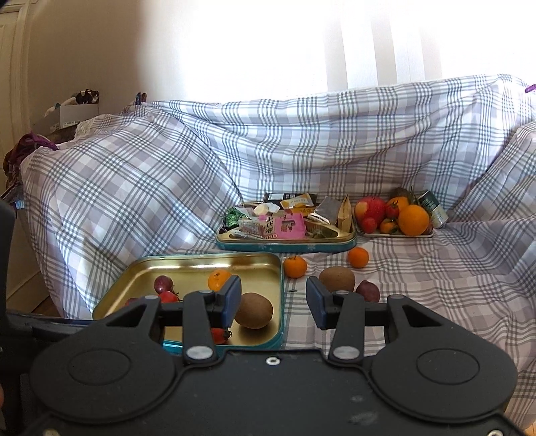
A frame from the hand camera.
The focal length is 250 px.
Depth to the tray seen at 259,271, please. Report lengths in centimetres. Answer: The tray seen at 259,271 sits about 44.5 cm away.
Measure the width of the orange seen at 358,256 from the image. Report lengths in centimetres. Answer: 4.0 cm
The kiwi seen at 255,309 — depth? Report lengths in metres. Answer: I'd estimate 0.314 m.
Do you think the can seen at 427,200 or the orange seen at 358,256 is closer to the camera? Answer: the orange
